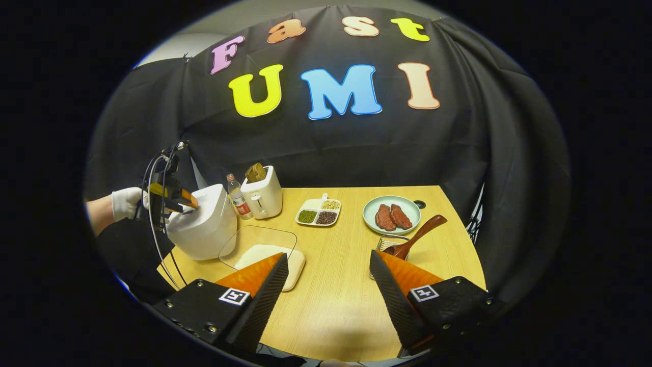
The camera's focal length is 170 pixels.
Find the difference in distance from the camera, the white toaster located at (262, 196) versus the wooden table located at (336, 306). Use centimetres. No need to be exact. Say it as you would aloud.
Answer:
twenty-eight centimetres
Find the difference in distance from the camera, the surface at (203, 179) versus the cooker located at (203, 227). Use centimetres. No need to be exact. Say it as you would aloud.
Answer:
fifty-two centimetres
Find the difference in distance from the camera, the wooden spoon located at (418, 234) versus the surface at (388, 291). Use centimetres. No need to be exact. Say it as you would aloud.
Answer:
twenty-one centimetres
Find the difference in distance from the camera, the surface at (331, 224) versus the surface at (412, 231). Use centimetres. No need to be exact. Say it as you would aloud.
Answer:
eight centimetres
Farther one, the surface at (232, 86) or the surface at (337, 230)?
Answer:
the surface at (232, 86)
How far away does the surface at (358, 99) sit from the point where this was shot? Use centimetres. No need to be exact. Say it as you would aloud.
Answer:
sixty-three centimetres
